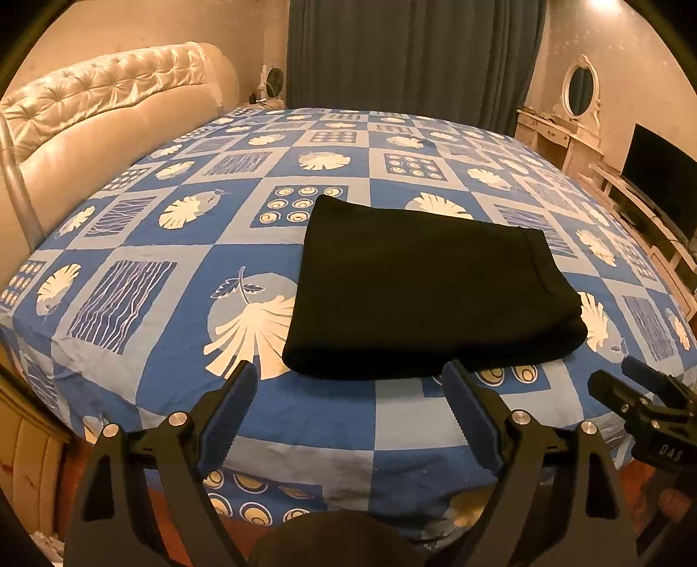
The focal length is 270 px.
Work out how far the bed located at (130, 244) is from the camera's viewpoint. Reply in plain English.
Answer: Approximately 354 millimeters.
Quick one: depth of pixel (336, 90)? Reply in plain English.
Answer: The camera is 2282 millimeters from pixel (336, 90).
Kindly provide the distance between pixel (336, 90) and the bed located at (130, 244). Reply in plain English.
Answer: Best guess: 2840 millimeters.
Determine whether pixel (204, 360) is positioned at a distance of less than 440 millimeters from the camera.
Answer: yes
How far into the scene is pixel (301, 273), counting from the camera? Reply in plain English.
Answer: Close to 254 millimeters.
Between pixel (249, 497) and pixel (214, 197), what's the distance? Reply in plain English.
Answer: roughly 502 millimeters
